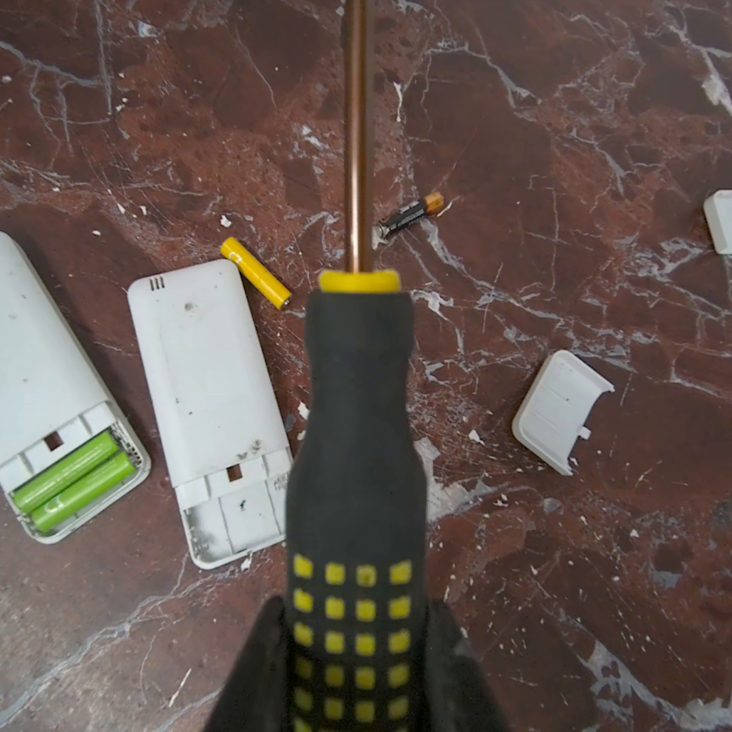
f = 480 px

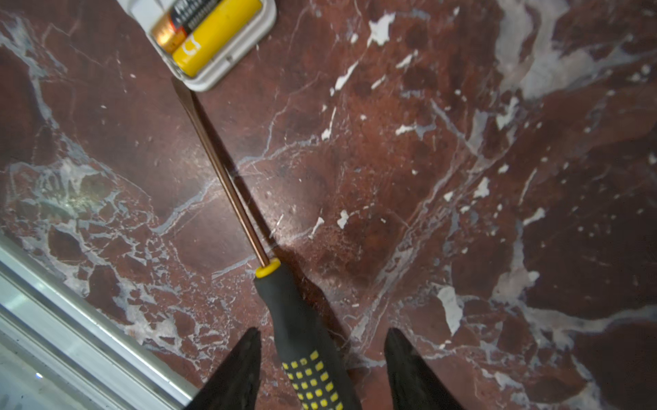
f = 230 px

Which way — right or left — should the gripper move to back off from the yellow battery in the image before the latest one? right
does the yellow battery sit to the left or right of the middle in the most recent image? left
